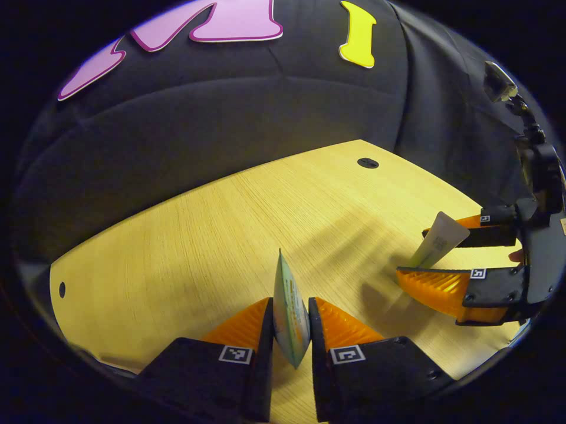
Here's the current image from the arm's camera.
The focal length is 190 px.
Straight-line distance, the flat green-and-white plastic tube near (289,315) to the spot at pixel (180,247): 23 cm.
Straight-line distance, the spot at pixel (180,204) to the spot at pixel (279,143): 26 cm.
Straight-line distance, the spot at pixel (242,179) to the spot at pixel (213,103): 19 cm.
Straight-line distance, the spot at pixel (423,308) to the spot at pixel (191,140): 46 cm.
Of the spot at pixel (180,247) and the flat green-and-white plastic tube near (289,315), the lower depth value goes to the flat green-and-white plastic tube near (289,315).
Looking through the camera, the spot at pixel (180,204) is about 33 cm away.
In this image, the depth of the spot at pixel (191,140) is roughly 29 cm.
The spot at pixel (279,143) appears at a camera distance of 41 cm.
